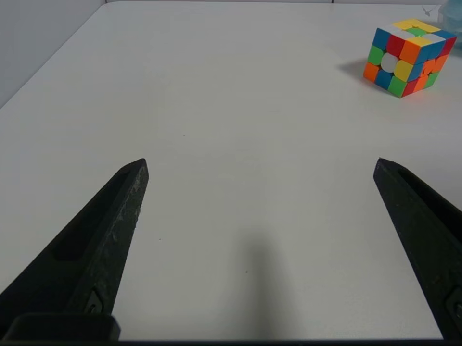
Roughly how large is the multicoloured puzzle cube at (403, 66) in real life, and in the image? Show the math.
Physical size ≈ 7.5 cm
Endpoints: (393, 93), (421, 22)
Apparent size = √((421 − 393)² + (93 − 22)²) = 76 px
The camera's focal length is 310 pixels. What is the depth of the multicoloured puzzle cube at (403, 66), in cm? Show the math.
Distance = focal length × physical size / apparent size = 310 × 7.5 / 76 = 30.6 cm
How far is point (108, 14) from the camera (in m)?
0.494
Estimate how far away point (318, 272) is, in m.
0.188
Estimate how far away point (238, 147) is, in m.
0.267
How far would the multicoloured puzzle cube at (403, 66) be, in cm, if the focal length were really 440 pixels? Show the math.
Distance = focal length × physical size / apparent size = 440 × 7.5 / 76 = 43.4 cm
